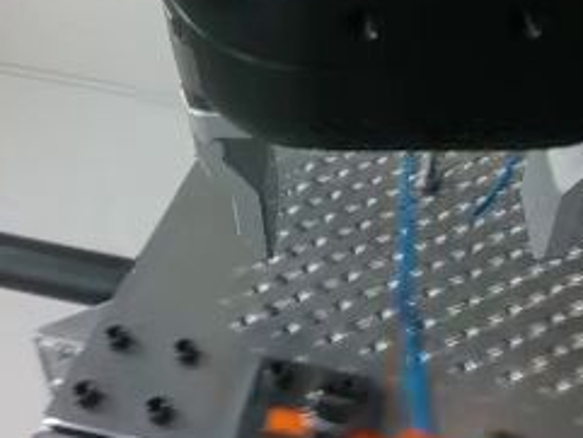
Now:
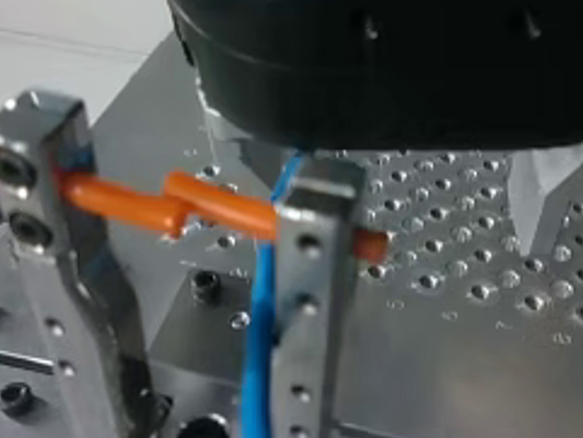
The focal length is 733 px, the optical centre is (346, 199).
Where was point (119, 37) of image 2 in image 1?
[129, 75]
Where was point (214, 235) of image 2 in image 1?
[277, 324]
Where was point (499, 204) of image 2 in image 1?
[523, 293]
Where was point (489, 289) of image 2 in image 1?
[516, 375]
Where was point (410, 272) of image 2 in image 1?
[448, 358]
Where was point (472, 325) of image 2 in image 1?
[505, 408]
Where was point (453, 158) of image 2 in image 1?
[480, 248]
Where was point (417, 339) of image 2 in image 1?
[459, 422]
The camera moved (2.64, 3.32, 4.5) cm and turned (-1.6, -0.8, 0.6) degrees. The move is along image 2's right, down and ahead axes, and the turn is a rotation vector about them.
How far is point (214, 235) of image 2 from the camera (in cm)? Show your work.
Same point in image 1: (277, 324)
Lens distortion: small
Without the rotation = (277, 324) rotated by (1.6, 0.8, -0.6) degrees = (289, 304)
Disparity in x = 289 - 214 = 75 px
Pixels from centre = 289 - 346 = -57 px
Depth = (focal length · move right - pixels from centre · move ahead) / disparity = (733 · 2.64 - (-57) · 4.5) / 75 = (1935.12 - (-256.5)) / 75 = 2191.62 / 75 = 29.2 cm
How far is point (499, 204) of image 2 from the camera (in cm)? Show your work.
Same point in image 1: (523, 293)
Lens distortion: small
Without the rotation = (523, 293) rotated by (1.6, 0.8, -0.6) degrees = (534, 271)
Disparity in y = 271 - 204 = 67 px
Pixels from centre = 271 - 199 = 72 px
Depth = (focal length · move down - pixels from centre · move ahead) / disparity = (733 · 3.32 - 72 · 4.5) / 67 = (2433.56 - 324) / 67 = 2109.56 / 67 = 31.5 cm
